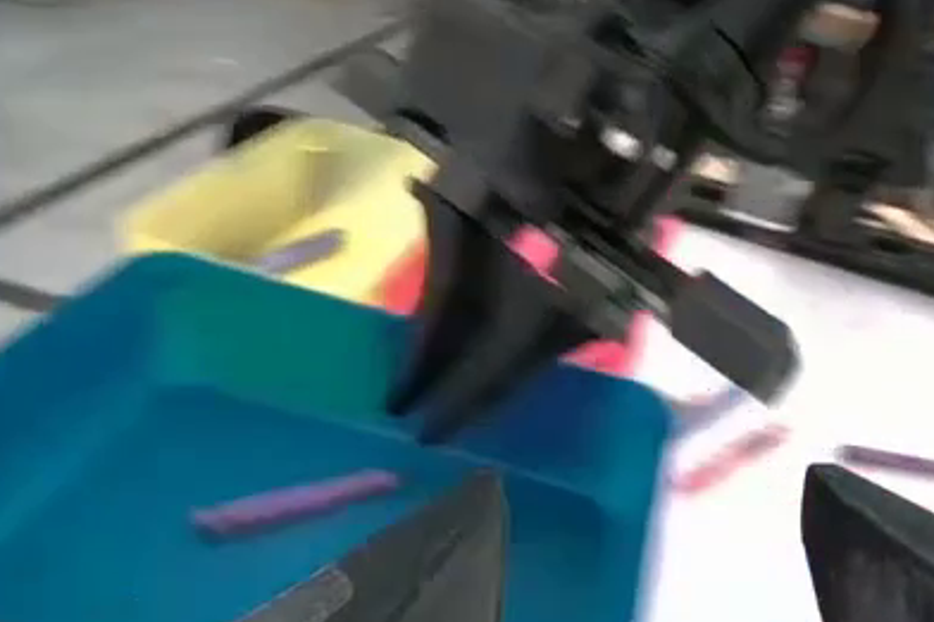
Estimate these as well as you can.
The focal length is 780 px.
**Question:** If something struck the pink crayon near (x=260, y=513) on its right as seen in the photo, would the pink crayon move toward the middle or the edge of the frame?
**Answer:** the edge

**Question:** From the camera's point of view, which way should the gripper move to reach the pink crayon, left or right?
**Answer:** left

